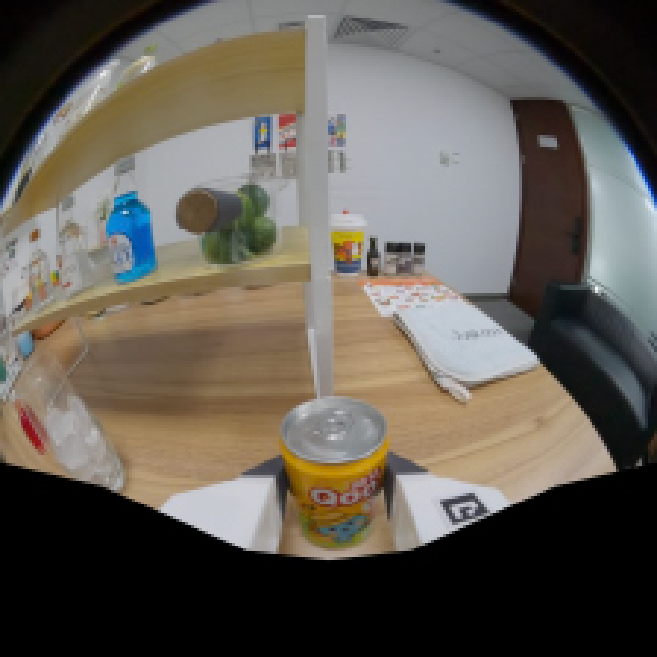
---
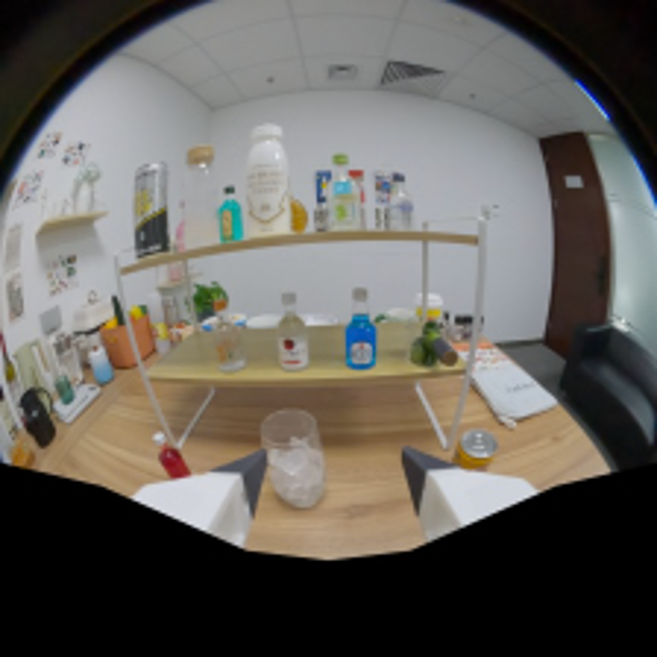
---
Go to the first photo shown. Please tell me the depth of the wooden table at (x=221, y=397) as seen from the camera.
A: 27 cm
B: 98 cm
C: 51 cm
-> A
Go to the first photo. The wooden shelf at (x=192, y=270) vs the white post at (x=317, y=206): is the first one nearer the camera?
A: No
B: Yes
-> A
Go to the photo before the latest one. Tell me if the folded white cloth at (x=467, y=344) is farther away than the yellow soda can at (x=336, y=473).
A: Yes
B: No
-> A
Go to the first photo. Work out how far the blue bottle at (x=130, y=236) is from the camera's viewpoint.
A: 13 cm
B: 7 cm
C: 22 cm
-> A
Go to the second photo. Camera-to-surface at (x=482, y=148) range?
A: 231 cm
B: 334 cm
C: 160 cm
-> C
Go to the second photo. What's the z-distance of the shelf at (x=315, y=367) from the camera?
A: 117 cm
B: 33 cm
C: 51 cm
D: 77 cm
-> B
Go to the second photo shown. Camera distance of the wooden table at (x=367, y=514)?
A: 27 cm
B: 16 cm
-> A
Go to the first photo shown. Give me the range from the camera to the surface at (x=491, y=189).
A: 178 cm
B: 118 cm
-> A
